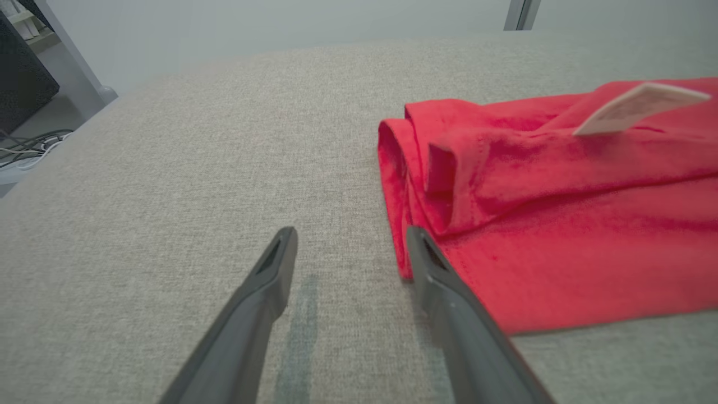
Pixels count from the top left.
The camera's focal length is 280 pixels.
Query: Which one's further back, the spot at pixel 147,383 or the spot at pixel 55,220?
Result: spot at pixel 55,220
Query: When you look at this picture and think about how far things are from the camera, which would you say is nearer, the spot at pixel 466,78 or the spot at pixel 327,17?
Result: spot at pixel 466,78
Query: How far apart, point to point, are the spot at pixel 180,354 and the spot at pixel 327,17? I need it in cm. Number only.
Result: 60.7
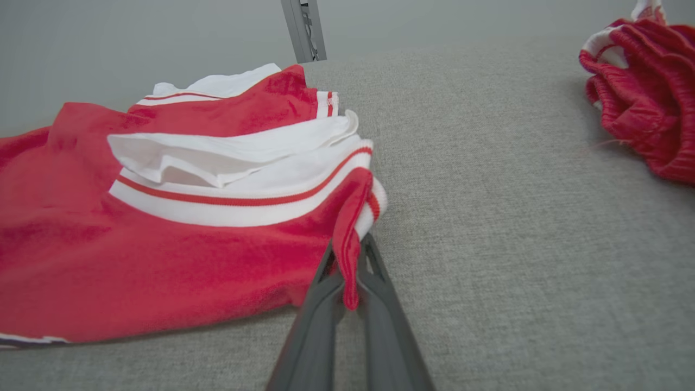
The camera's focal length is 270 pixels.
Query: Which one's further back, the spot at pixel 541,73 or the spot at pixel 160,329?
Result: spot at pixel 541,73
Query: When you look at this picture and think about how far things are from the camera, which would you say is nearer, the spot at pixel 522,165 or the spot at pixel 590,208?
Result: spot at pixel 590,208
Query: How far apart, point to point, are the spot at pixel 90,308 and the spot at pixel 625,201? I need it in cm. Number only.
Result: 25.1
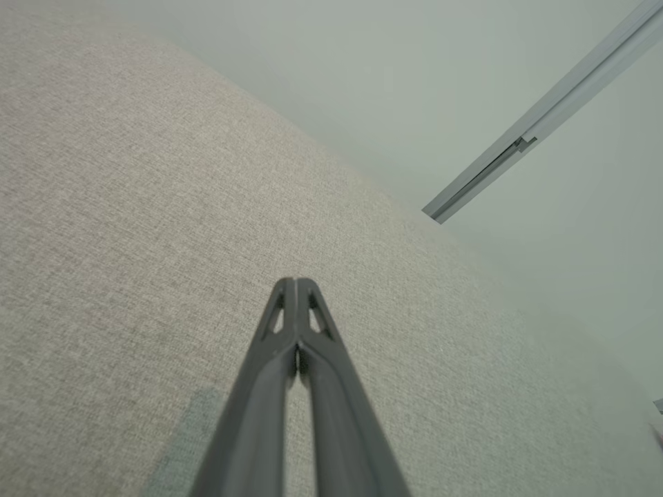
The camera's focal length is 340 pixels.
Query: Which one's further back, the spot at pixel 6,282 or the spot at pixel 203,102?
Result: spot at pixel 203,102
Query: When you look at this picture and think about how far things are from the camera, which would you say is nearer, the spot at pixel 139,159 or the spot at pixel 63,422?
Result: spot at pixel 63,422
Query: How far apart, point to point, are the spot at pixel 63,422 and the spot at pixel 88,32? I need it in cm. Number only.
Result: 31.7
